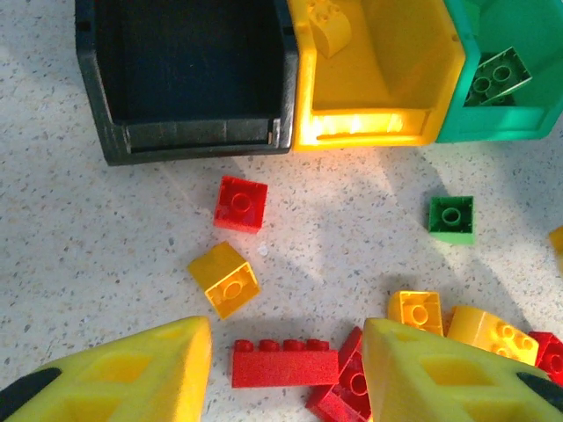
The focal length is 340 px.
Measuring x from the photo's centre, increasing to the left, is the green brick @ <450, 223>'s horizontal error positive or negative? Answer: Negative
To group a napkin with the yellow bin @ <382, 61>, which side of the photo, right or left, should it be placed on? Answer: Right
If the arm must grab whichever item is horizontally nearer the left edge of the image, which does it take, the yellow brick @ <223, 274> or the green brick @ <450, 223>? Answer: The yellow brick
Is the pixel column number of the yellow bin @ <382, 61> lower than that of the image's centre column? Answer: No
